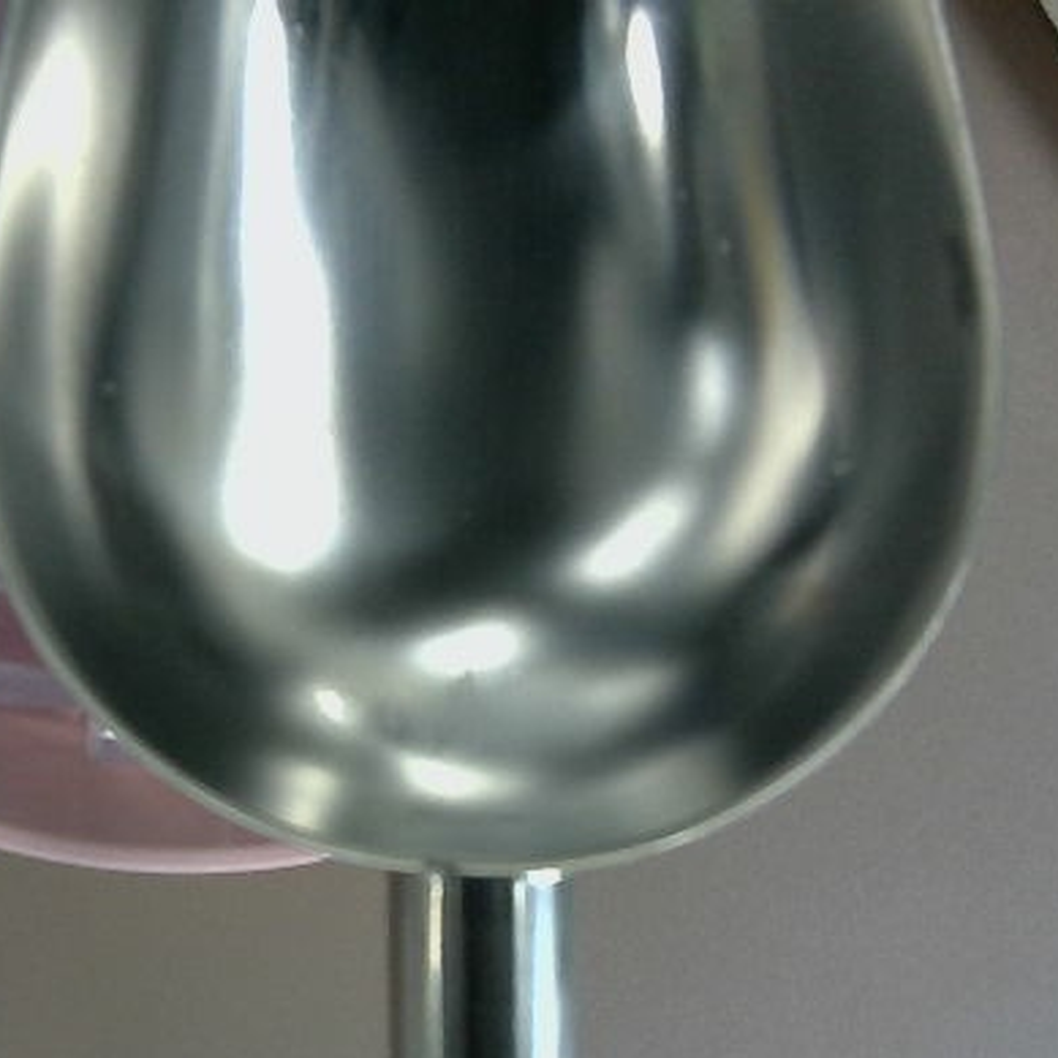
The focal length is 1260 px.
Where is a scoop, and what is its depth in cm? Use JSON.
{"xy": [474, 387], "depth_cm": 12.5}
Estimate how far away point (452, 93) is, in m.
0.12
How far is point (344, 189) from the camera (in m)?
0.12
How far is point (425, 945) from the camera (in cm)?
11.4
